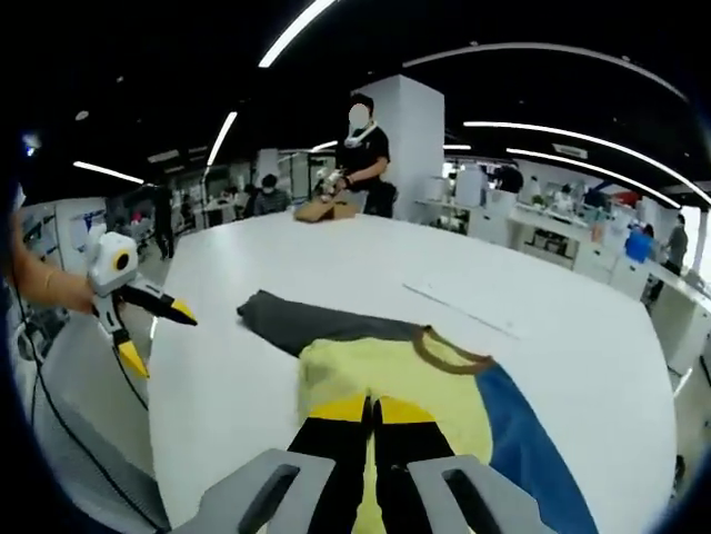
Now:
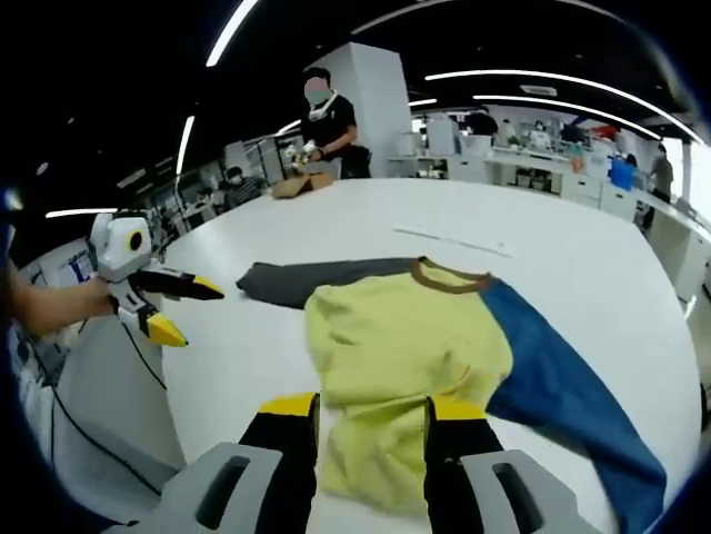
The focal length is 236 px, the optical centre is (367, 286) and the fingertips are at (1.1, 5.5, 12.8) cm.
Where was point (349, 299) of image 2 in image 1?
[345, 359]
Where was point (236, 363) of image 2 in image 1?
[219, 398]
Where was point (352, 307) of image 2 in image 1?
[347, 369]
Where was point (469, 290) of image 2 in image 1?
[466, 372]
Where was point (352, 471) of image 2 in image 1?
out of view
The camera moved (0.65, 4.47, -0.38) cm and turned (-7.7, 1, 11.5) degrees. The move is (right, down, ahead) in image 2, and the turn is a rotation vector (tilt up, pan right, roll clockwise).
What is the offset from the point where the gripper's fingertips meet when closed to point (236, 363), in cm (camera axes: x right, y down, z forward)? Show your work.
Match in image 1: (219, 398)
Lens distortion: too large to triangulate
Estimated depth ≈ 27.4 cm
Right of the camera ≈ -17.9 cm
Down from the camera ≈ 10.5 cm
Offset = (right, down, depth) − fingertips = (-17.9, 10.5, 27.4) − (1.1, 5.5, 12.8) = (-19.0, 5.0, 14.6) cm
Between the fingers? no
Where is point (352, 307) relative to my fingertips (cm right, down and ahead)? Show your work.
Match in image 1: (347, 369)
Lens distortion: too large to triangulate
Estimated depth ≈ 31.8 cm
Right of the camera = (x − centre x) × depth ÷ focal length = (352 − 367) × 31.8 ÷ 236 = -2.0 cm
Down from the camera = (y − centre y) × depth ÷ focal length = (307 − 286) × 31.8 ÷ 236 = 2.8 cm
Offset = (right, down, depth) − fingertips = (-2.0, 2.8, 31.8) − (1.1, 5.5, 12.8) = (-3.1, -2.7, 19.0) cm
Between the fingers? no
